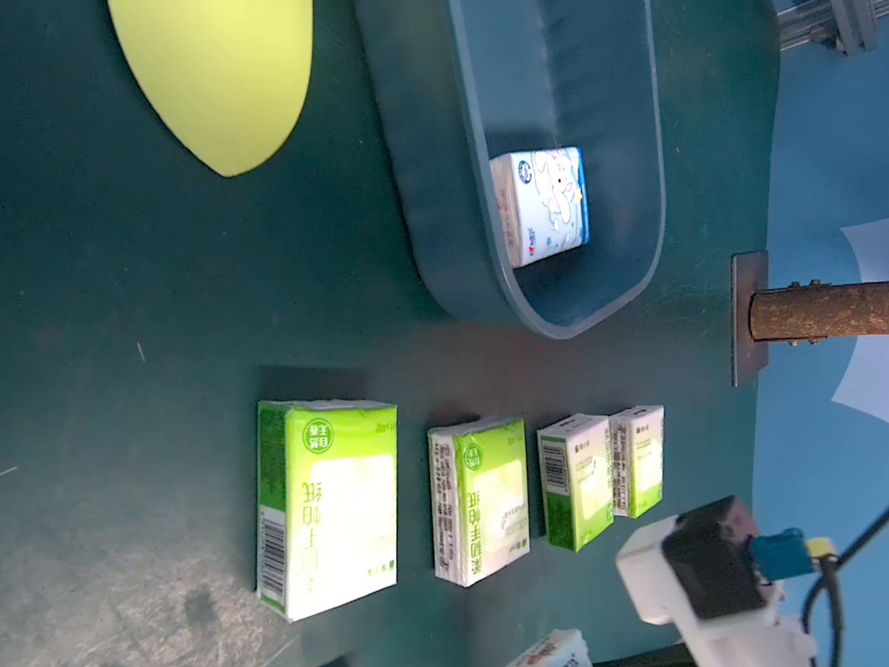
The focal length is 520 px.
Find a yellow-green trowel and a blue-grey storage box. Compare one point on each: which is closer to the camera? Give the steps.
Yellow-green trowel: pixel (214, 22), depth ≈ 17.8 cm
Blue-grey storage box: pixel (644, 85), depth ≈ 28.1 cm
Compare the depths: 17.8 < 28.1
Closer: yellow-green trowel
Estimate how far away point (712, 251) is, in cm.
55.4
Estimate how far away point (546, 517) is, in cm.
34.5
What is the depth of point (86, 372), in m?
0.16
